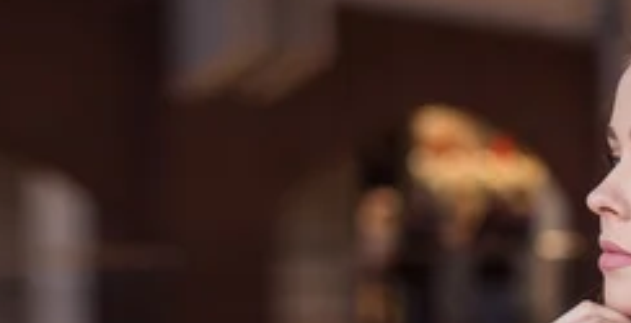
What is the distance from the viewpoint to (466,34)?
1305cm

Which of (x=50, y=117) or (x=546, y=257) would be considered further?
(x=546, y=257)

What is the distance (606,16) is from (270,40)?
2.63 m

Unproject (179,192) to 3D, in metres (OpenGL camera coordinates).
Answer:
(-0.87, -0.20, -11.33)

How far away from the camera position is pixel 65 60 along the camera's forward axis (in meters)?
11.0

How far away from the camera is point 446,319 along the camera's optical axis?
13.1 meters

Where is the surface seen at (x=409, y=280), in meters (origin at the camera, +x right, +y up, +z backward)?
(0.69, -0.87, -13.00)

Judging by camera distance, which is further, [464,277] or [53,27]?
[464,277]

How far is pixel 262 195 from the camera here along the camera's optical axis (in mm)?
11763

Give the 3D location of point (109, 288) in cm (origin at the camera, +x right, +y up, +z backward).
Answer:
(-130, -80, -1120)

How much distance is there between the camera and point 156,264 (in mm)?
11155

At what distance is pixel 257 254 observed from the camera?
11.7m

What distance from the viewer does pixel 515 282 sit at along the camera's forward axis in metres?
13.4

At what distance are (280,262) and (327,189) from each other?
13.3 ft

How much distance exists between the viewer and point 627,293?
127cm

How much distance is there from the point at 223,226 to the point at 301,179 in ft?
2.86

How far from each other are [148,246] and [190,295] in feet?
1.37

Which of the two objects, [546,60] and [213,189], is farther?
[546,60]

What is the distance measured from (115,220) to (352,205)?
5554 millimetres

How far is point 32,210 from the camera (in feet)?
47.6

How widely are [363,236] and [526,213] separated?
182cm
